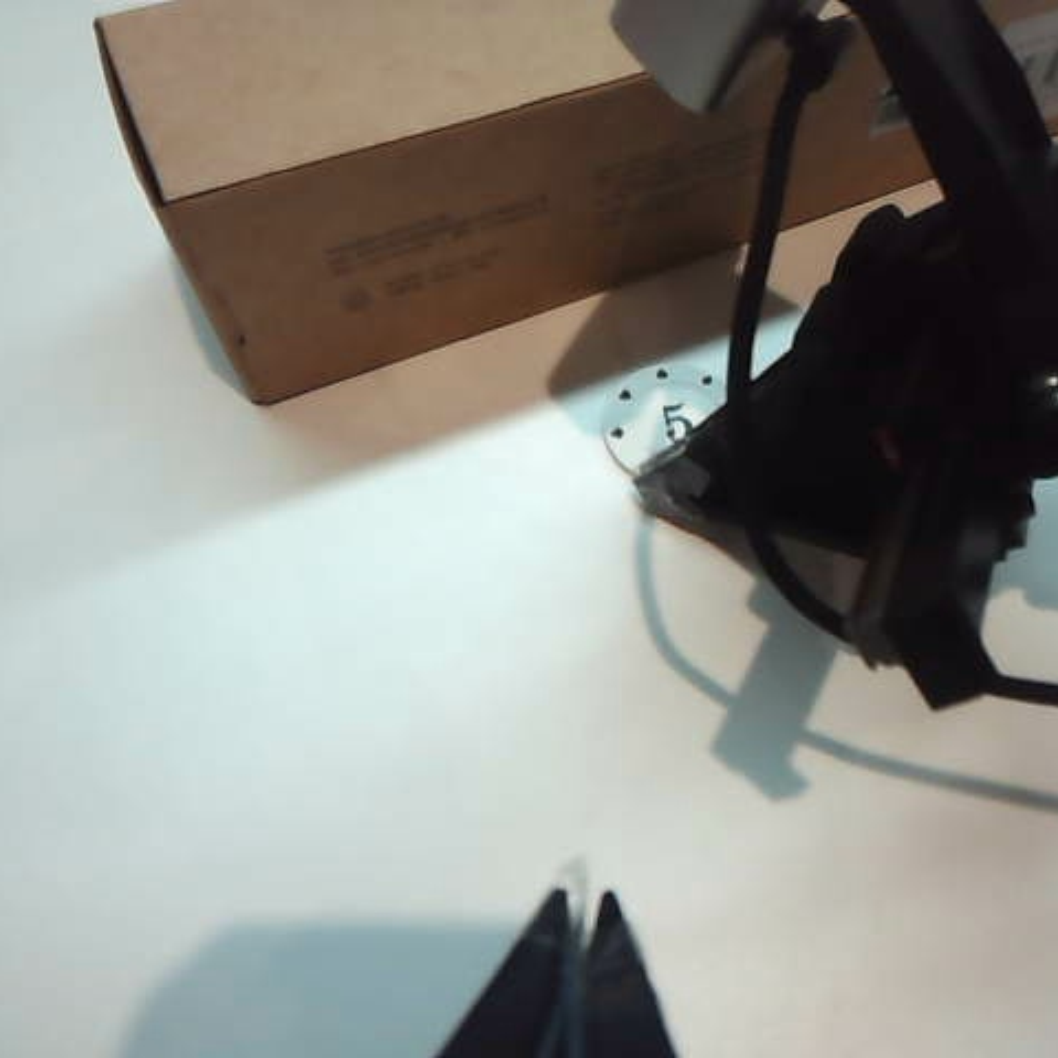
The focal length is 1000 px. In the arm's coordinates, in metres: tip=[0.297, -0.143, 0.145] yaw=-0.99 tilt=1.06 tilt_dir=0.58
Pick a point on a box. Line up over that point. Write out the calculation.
Box: pixel (384, 181)
Going straight down, the gripper lands at: (613, 1047)
Gap right in the image ≈ -0.056 m
Gap up in the image ≈ 0.160 m
Image right, in the arm's axes = (cos(yaw), sin(yaw)) = (cos(-0.99), sin(-0.99)) = (0.549, -0.836)
Image up, in the arm's axes = (-sin(yaw), cos(yaw)) = (0.836, 0.549)
Move = gap right * image right + gap up * image up = -0.056 * (0.549, -0.836) + 0.160 * (0.836, 0.549) = (0.103, 0.135) m
New position = tip + move = (0.297, -0.143) + (0.103, 0.135) = (0.400, -0.008) m
Length of the move = sqrt(0.103^2 + 0.135^2) = 0.170 m
Lined up before moving (within 0.02 m)? 0.170 >= 0.02, so no
